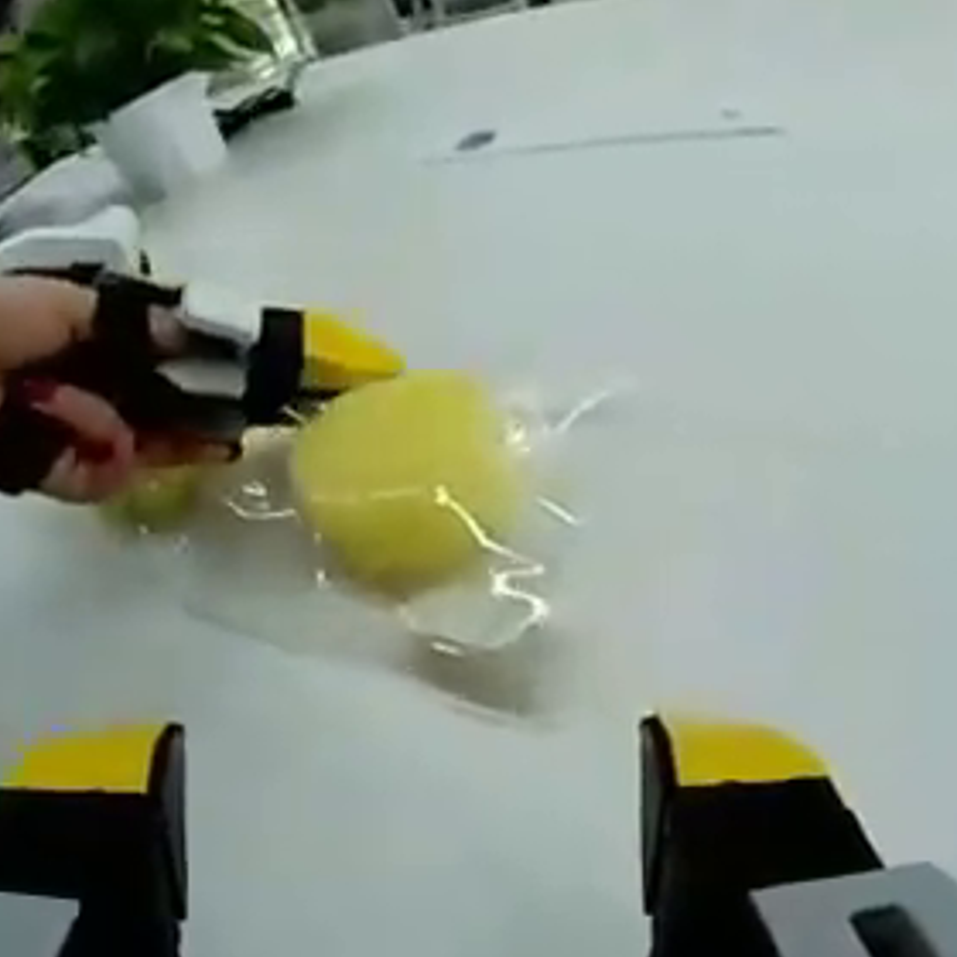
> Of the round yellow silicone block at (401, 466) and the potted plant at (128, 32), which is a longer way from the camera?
The potted plant.
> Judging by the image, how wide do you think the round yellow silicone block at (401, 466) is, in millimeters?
73mm.
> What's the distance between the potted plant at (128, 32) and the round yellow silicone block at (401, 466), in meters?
0.718m.
